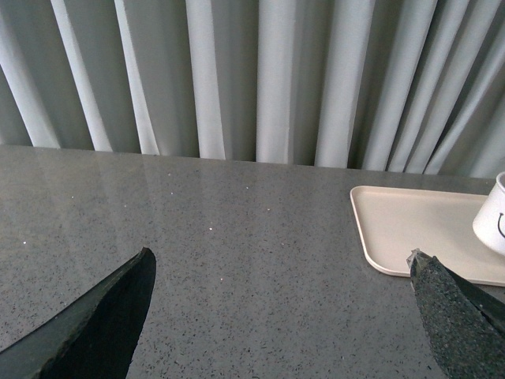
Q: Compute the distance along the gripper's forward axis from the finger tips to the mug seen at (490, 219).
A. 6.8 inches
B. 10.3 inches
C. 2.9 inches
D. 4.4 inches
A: B
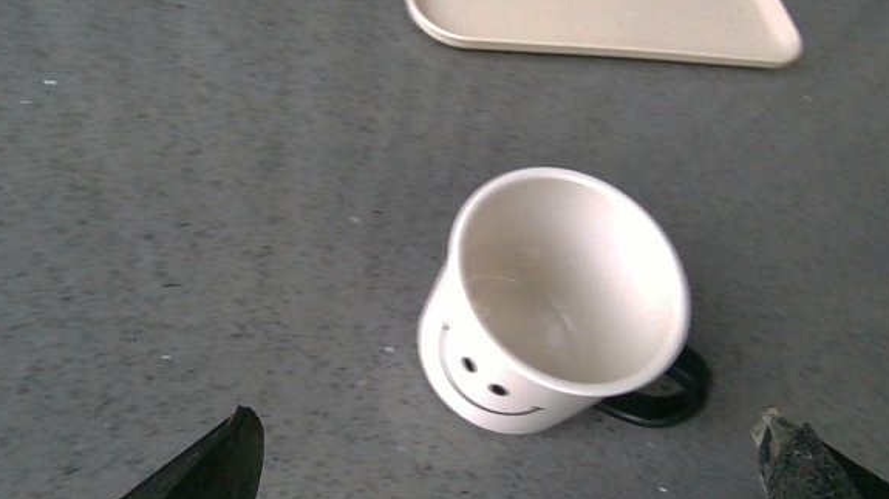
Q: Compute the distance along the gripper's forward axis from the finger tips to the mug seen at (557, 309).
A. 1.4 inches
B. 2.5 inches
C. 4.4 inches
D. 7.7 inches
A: D
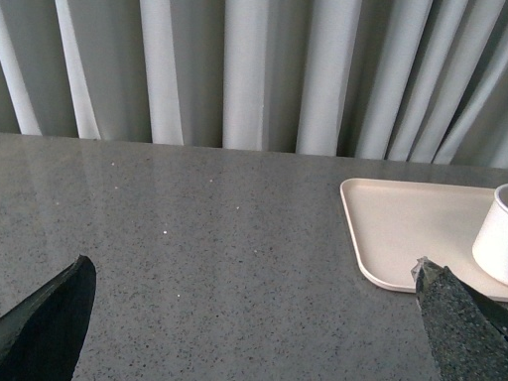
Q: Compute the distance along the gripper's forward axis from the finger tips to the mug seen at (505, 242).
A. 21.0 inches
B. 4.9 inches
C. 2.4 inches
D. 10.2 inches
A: D
